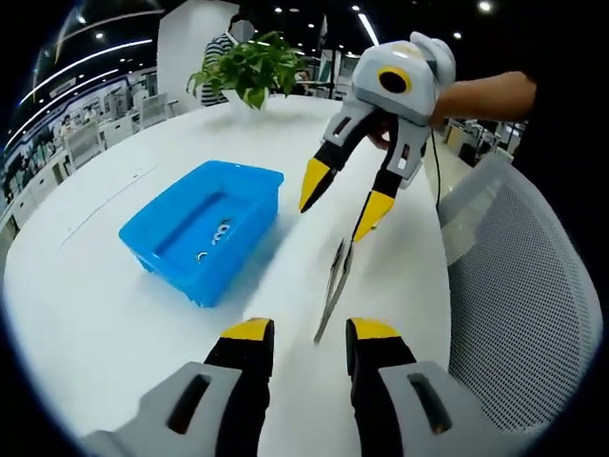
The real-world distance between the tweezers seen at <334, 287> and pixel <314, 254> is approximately 44 millimeters.
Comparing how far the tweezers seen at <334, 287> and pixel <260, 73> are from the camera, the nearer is the tweezers seen at <334, 287>.
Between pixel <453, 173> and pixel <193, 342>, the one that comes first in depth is pixel <193, 342>.
